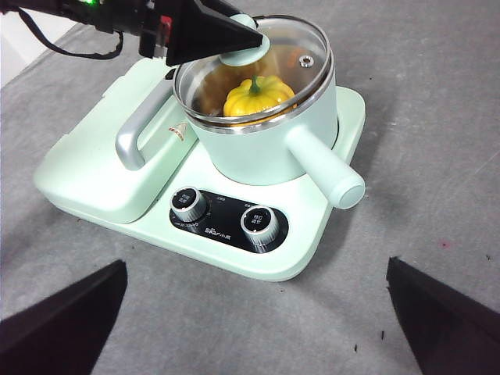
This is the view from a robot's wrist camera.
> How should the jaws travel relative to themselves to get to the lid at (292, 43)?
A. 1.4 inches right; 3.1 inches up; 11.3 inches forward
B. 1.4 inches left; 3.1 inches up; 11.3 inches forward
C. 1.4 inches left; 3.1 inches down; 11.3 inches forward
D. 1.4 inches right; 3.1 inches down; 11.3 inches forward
A. 1.4 inches right; 3.1 inches up; 11.3 inches forward
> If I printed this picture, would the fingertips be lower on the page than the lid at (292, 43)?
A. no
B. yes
B. yes
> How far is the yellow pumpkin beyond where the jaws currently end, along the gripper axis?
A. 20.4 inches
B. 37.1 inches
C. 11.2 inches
C. 11.2 inches
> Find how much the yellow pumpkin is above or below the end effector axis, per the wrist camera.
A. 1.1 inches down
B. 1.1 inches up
B. 1.1 inches up
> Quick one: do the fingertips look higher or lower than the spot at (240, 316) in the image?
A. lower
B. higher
B. higher
